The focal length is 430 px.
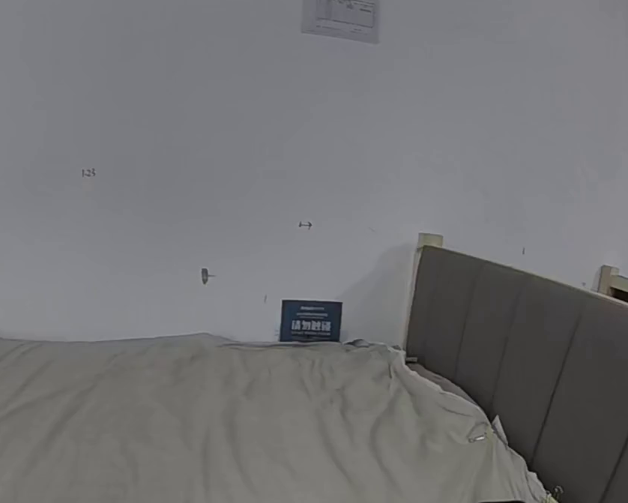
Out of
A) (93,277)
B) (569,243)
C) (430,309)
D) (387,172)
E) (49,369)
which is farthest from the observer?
(569,243)

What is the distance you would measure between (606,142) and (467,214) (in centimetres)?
70.4

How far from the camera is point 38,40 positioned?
990 mm

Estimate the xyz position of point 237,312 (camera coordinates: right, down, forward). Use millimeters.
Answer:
(-218, 169, 1186)

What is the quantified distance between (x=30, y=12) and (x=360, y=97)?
1009 mm

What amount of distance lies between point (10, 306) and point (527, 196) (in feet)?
5.454

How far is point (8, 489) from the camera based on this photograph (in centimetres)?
40.6

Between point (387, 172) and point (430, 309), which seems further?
point (387, 172)

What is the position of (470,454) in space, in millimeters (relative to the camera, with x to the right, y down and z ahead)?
(259, 314, 601)

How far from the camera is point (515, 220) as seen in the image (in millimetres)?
1318

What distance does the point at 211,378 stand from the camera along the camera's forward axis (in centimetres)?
84.8

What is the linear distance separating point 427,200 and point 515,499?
3.006 feet

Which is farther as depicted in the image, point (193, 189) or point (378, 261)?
point (378, 261)

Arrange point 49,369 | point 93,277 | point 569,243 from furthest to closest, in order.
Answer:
point 569,243 → point 93,277 → point 49,369

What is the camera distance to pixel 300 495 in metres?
0.493

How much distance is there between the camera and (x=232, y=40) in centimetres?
110.4

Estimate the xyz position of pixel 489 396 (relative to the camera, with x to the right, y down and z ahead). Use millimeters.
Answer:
(329, 254, 712)

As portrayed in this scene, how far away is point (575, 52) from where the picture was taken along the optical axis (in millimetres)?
1297

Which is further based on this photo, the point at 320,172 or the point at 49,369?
the point at 320,172

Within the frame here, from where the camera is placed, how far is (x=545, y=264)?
1.358m

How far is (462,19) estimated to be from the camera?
1212 mm

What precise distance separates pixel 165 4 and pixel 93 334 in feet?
3.199

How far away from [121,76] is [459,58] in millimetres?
981
